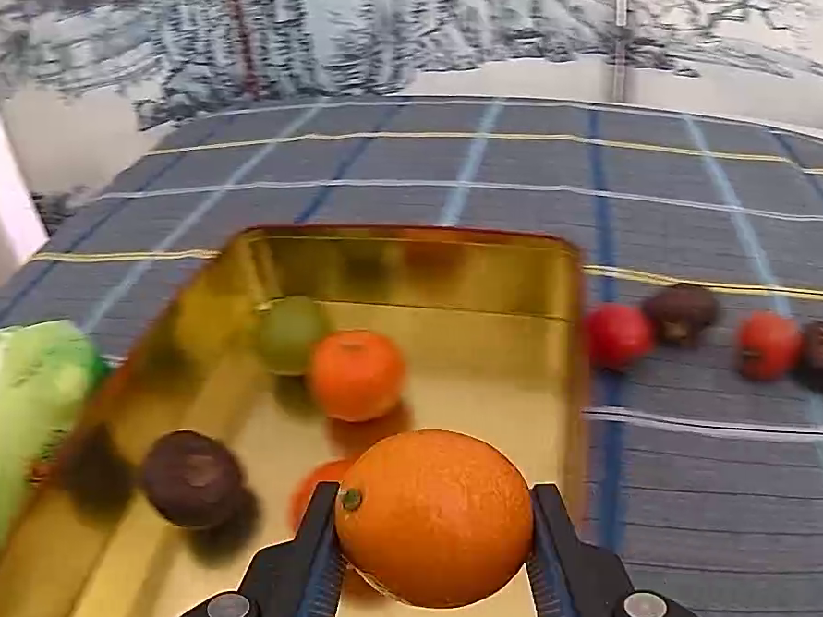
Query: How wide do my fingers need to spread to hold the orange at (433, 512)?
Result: 3.7 cm
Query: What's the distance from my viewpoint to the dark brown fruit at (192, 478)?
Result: 19.0 cm
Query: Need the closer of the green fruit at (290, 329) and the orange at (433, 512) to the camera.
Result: the orange
